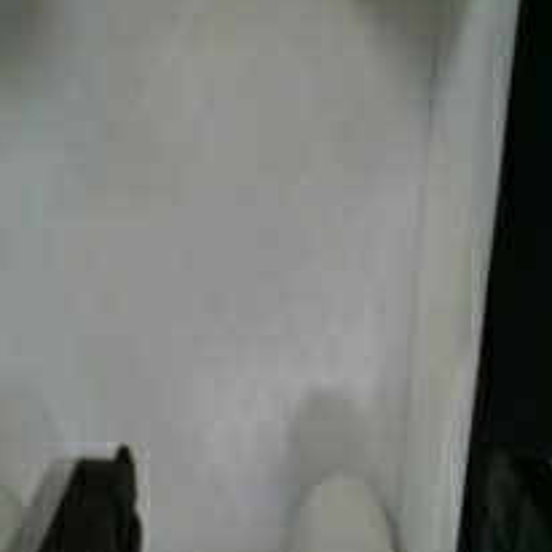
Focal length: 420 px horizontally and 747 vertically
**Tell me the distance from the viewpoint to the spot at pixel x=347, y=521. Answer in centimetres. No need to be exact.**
It's about 13 cm away.

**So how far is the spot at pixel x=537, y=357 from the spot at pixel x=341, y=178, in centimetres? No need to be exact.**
roughly 7 cm

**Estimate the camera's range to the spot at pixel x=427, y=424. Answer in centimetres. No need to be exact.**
It's 13 cm away.

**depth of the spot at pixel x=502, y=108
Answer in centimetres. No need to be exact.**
Roughly 12 cm from the viewpoint.

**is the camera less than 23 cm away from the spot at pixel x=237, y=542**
yes

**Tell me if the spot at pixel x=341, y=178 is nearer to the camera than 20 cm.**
yes

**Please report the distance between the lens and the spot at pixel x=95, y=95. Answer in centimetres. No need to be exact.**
That's 11 cm.

